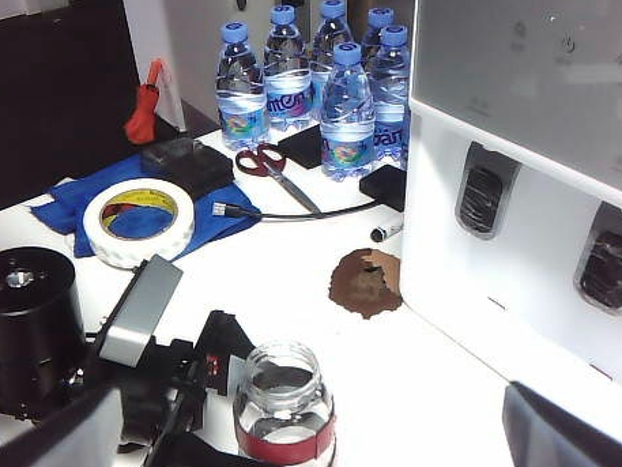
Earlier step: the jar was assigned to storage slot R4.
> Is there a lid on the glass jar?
No, the glass jar is open at the top.
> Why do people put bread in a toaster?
They do it to make the bread warm, brown and crisp.
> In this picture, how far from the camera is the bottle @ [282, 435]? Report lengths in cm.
37.1
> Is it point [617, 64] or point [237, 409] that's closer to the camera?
point [617, 64]
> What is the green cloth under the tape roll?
The cloth is blue, not green.
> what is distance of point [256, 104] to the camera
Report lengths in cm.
81.7
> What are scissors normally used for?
Cutting paper, tape or fabric.
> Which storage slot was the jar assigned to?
Slot R4.
